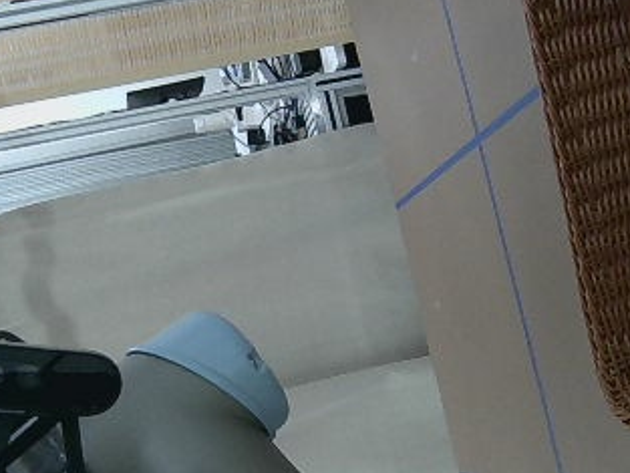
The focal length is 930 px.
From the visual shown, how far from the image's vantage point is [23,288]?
176.1 cm

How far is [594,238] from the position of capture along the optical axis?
0.65m

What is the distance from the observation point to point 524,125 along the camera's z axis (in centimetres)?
88.8

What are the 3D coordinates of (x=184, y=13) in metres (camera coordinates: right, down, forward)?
(-0.252, -0.429, 1.792)

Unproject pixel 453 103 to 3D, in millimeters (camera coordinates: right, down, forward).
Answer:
(154, -148, 1053)

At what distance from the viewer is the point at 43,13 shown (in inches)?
53.35

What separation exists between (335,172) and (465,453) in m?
0.74

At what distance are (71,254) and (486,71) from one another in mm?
1066

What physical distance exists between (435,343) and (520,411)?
0.981ft

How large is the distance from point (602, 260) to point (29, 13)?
99.4 cm

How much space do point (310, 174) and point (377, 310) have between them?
1.008 feet

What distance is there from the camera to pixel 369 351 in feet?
5.91

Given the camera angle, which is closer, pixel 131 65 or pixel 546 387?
pixel 546 387

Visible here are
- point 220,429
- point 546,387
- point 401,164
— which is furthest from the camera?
point 401,164

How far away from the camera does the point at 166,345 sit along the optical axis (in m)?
0.48

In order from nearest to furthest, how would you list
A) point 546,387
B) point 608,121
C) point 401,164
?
point 608,121 < point 546,387 < point 401,164

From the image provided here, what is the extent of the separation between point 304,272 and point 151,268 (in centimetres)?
29.7

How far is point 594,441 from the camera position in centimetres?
87.1

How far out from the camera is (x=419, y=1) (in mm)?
1101

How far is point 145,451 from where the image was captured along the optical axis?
0.44 metres

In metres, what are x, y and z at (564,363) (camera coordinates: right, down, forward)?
(0.239, 0.122, 0.902)

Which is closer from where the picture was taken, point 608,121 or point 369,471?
point 608,121

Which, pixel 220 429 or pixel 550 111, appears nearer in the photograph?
pixel 220 429
